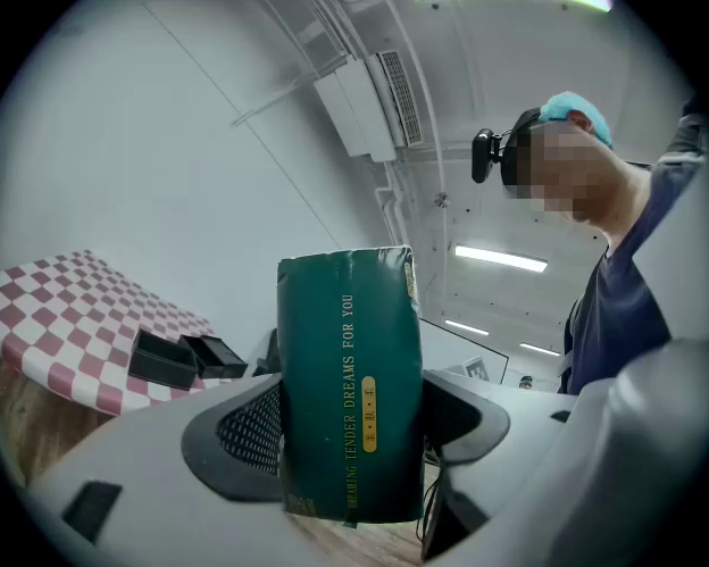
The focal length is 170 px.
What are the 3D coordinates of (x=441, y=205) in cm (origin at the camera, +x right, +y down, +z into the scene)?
(94.0, -85.2, 165.8)

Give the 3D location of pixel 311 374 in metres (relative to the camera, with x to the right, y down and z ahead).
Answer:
(-0.023, 0.049, 0.085)

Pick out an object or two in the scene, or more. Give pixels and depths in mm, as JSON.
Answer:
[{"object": "green packet", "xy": [350, 382], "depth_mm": 82}]

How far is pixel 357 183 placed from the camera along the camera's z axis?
2163mm

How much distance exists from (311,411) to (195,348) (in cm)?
93.2

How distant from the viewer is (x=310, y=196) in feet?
5.359

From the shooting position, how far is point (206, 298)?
1045mm

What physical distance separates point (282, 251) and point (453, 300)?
4.497m

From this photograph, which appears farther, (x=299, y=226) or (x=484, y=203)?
(x=484, y=203)

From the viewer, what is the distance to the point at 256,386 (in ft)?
0.247

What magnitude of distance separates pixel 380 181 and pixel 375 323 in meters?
2.780

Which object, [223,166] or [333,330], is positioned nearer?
[333,330]

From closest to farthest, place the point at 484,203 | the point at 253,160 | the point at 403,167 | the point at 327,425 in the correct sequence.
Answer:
1. the point at 327,425
2. the point at 253,160
3. the point at 403,167
4. the point at 484,203

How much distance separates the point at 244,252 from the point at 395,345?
1496 millimetres

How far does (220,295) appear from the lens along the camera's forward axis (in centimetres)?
113.8

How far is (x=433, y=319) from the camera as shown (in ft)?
16.409

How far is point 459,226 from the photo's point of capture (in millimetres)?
2649

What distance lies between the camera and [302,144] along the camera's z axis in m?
1.382
